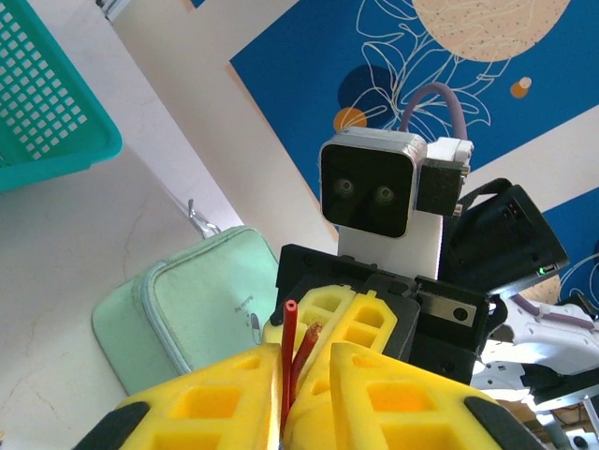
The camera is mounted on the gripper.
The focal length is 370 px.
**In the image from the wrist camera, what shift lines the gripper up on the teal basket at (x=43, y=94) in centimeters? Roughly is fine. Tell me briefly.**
The offset is 27cm to the left and 3cm up.

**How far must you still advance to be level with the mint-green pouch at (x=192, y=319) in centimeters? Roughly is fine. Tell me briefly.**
Close to 22cm.

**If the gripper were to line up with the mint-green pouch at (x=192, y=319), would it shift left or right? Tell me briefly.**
From what I can see, left.

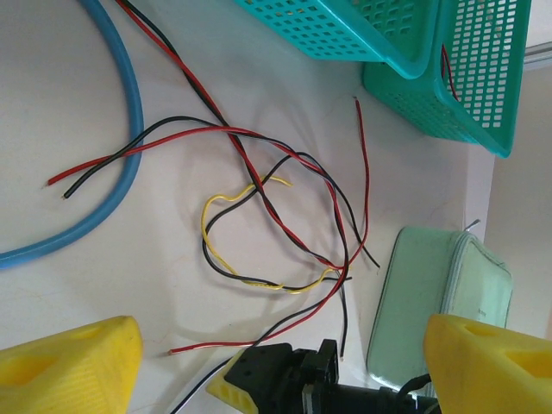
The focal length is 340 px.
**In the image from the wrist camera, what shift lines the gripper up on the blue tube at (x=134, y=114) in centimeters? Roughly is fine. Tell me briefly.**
The offset is 10cm to the left and 3cm up.

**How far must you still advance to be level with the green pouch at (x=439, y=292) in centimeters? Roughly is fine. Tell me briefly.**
Close to 26cm.

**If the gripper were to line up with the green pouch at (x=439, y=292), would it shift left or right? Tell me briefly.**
From what I can see, right.

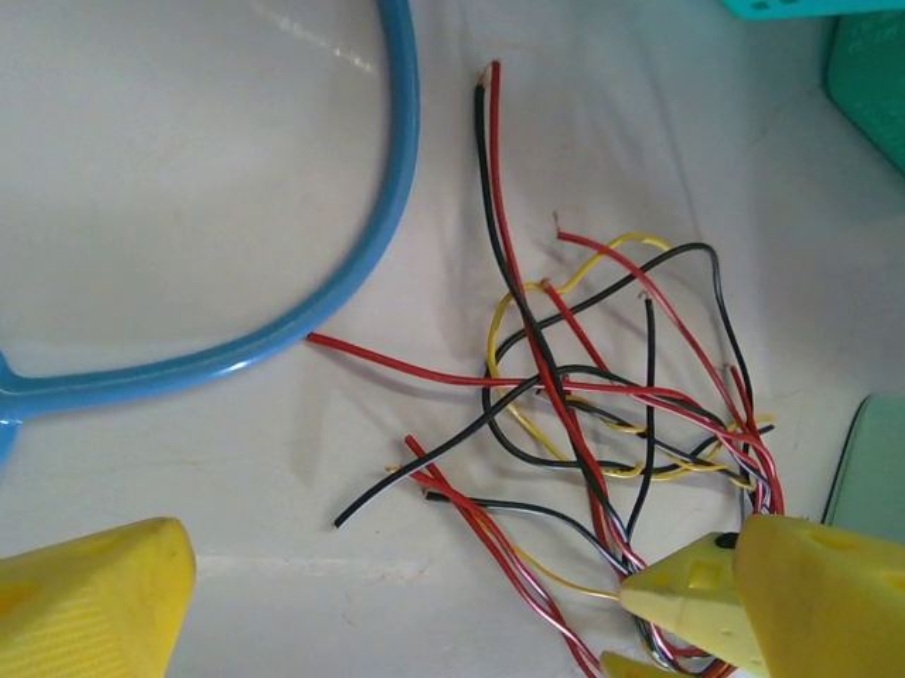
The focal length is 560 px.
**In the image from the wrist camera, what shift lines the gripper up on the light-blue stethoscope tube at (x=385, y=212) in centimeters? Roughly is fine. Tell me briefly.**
The offset is 2cm to the left and 3cm up.

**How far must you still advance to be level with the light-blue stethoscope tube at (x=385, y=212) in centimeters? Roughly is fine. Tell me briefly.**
Close to 11cm.

